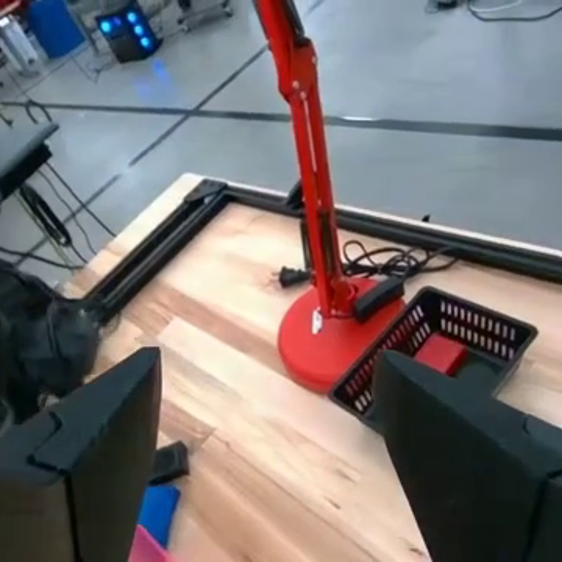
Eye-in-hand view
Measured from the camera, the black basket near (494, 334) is 468mm away.
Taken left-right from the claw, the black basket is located 241mm to the right.
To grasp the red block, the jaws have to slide right.
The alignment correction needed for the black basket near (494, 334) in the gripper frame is 241mm to the right and 153mm down.
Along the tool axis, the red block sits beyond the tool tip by 340mm.
